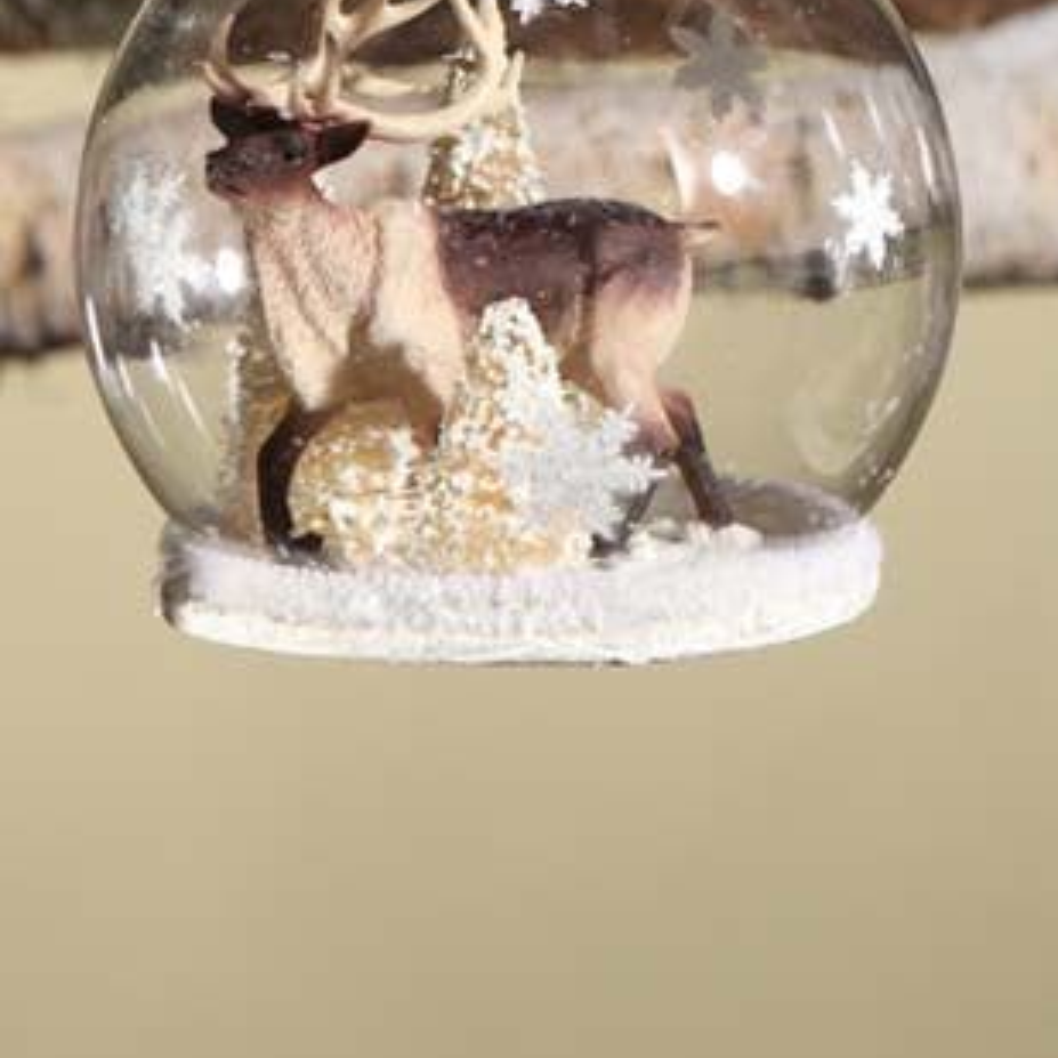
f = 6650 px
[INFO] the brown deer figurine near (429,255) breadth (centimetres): 5.9
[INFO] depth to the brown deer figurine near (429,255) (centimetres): 76.4
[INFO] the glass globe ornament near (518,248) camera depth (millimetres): 761
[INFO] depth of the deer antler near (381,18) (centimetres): 76.4
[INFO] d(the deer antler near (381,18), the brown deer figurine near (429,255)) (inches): 1.1
